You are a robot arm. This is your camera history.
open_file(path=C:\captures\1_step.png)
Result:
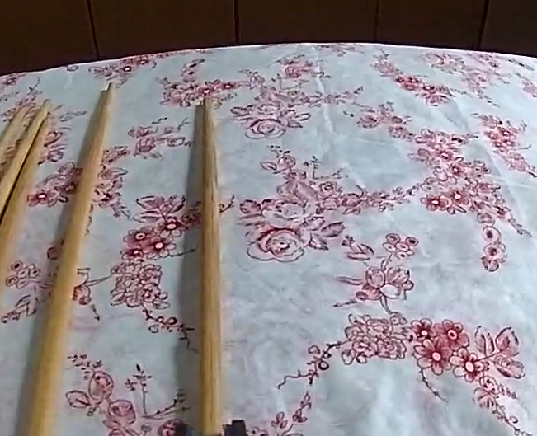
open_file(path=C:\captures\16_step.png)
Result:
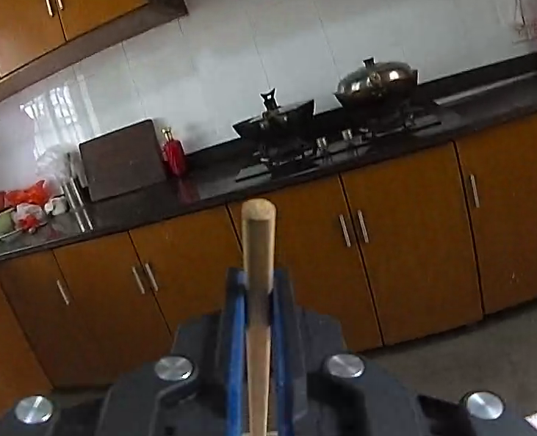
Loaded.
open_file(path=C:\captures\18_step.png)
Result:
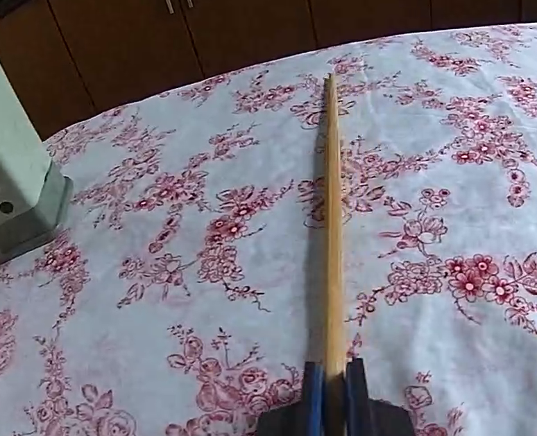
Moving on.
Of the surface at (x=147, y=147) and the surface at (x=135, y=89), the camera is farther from the surface at (x=135, y=89).
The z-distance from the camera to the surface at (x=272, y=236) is 17.6 cm.
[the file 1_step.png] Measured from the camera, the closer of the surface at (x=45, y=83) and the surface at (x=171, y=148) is the surface at (x=171, y=148).
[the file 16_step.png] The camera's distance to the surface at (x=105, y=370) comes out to 177.0 cm.
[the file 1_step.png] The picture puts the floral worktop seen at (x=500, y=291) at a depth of 16.8 cm.
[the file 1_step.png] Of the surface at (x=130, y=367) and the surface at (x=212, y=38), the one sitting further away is the surface at (x=212, y=38).
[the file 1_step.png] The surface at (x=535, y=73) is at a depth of 33.7 cm.
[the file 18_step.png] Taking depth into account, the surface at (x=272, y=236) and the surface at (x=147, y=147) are 12.6 cm apart.
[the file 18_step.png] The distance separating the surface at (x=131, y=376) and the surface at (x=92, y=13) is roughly 126.5 cm.
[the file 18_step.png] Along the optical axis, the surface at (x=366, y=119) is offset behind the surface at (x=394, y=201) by 5.1 cm.
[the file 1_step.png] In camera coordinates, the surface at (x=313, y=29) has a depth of 137.0 cm.
